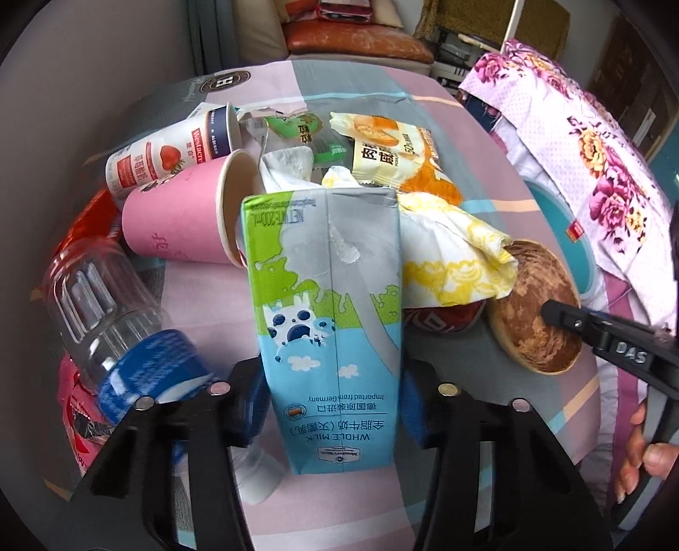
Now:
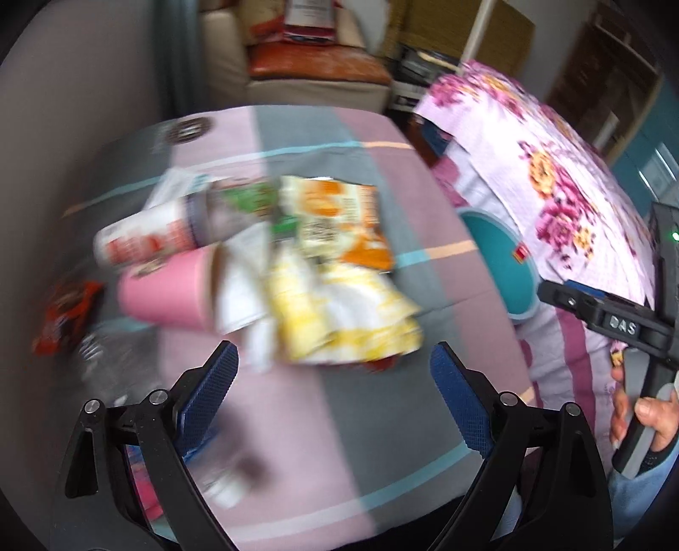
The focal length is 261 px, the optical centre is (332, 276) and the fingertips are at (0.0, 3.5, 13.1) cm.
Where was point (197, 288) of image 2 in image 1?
[215, 191]
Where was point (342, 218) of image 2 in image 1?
[401, 149]
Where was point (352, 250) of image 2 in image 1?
[416, 178]
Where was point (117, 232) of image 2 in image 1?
[127, 151]
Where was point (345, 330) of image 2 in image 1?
[415, 265]
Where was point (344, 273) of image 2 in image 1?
[410, 200]
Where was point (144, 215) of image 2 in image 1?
[160, 133]
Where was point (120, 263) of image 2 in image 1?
[129, 186]
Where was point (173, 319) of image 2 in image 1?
[183, 235]
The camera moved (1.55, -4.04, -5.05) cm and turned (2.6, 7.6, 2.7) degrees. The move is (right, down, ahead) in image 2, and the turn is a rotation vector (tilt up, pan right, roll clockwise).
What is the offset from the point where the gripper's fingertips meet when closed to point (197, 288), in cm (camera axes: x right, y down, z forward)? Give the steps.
Same point in image 1: (215, 191)
Lens distortion: too large to triangulate
Depth ≈ 15.7 cm
Right of the camera ≈ -8.9 cm
Down from the camera ≈ 0.8 cm
Offset = (right, down, depth) − fingertips = (-8.9, 0.8, 15.7) − (0.0, 3.5, 13.1) = (-8.9, -2.7, 2.6) cm
Between the fingers? no
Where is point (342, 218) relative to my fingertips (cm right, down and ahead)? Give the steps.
Same point in image 1: (401, 149)
Lens distortion: too large to triangulate
Depth ≈ 25.0 cm
Right of the camera = (x − centre x) × depth / focal length = (342 − 332) × 25.0 / 261 = 1.0 cm
Down from the camera = (y − centre y) × depth / focal length = (218 − 276) × 25.0 / 261 = -5.6 cm
Offset = (right, down, depth) − fingertips = (1.0, -5.6, 25.0) − (0.0, 3.5, 13.1) = (1.0, -9.1, 11.9) cm
Between the fingers? no
